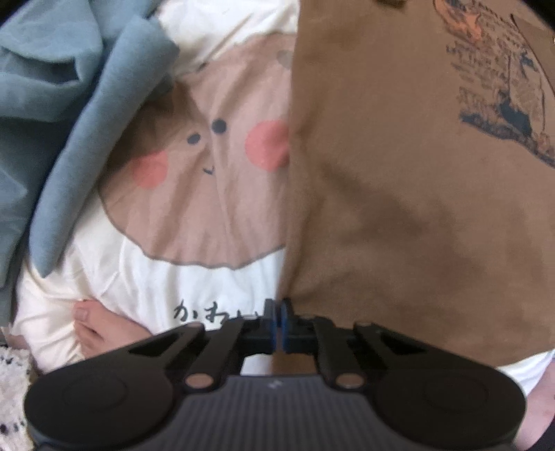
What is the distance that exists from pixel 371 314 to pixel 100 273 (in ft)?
0.83

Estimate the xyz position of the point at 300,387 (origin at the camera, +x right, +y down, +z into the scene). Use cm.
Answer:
(0.7, 3.6, 5.7)

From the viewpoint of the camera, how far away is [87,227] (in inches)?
8.59

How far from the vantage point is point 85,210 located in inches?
8.60

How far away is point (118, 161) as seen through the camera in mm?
222

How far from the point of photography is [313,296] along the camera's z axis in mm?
169

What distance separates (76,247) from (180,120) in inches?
6.92

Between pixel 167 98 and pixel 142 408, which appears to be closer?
pixel 142 408

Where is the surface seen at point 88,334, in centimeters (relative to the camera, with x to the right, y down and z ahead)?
(-21.3, 10.3, 22.6)

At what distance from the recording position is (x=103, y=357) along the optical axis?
60mm

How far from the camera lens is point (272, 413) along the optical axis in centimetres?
4.8

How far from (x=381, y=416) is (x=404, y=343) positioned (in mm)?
39

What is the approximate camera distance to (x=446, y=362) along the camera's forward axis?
0.06 metres

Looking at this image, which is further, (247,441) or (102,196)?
(102,196)

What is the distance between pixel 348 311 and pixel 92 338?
0.27m

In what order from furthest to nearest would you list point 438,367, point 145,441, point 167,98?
1. point 167,98
2. point 438,367
3. point 145,441

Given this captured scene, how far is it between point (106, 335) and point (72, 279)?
8.0 cm

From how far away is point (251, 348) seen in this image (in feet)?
0.32

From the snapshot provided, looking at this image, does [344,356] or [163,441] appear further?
[344,356]

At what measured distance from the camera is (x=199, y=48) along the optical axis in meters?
0.20

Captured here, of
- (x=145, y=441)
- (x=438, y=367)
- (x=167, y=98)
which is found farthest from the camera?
(x=167, y=98)

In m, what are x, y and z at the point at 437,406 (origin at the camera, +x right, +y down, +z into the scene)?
(0.038, 0.038, 0.042)

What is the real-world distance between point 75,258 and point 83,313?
0.208 ft
